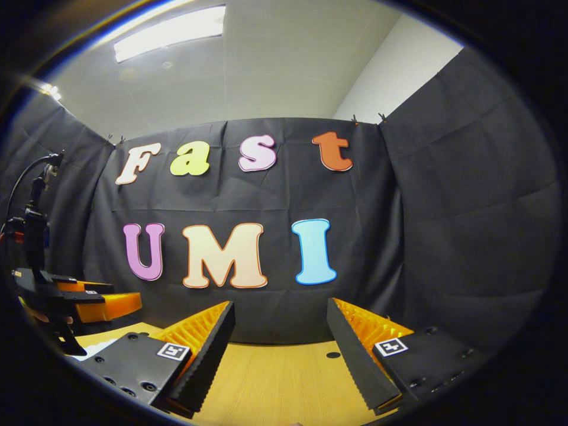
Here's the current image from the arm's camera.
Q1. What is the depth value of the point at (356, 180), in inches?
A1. around 34.5 in

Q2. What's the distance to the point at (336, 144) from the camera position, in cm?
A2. around 94.4 cm

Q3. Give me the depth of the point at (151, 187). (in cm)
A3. around 81.6 cm

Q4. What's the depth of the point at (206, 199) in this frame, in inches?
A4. around 32.3 in

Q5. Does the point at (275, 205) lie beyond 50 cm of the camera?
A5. yep

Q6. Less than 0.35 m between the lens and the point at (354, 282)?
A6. nope

